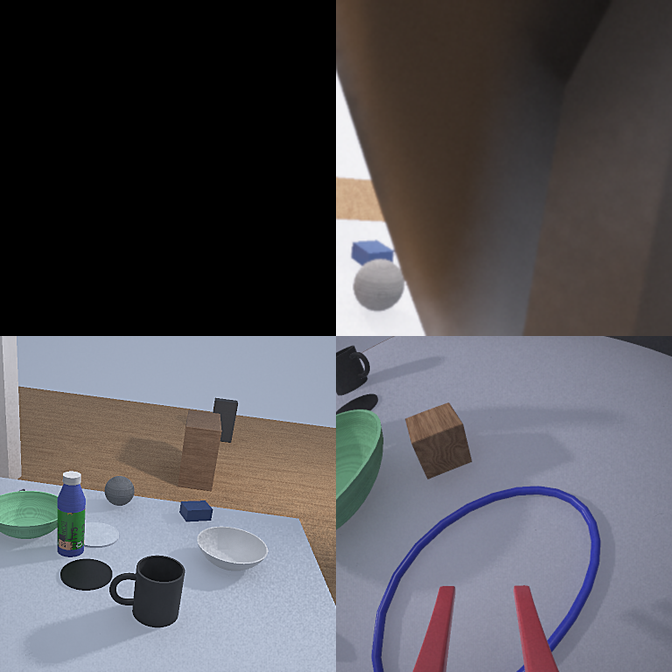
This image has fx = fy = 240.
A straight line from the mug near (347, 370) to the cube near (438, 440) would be 340 mm long.
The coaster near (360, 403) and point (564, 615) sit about 378 mm from each other.
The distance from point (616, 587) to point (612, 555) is 22 mm.
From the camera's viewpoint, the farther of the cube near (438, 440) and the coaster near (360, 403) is the coaster.
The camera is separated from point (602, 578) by 134 mm.
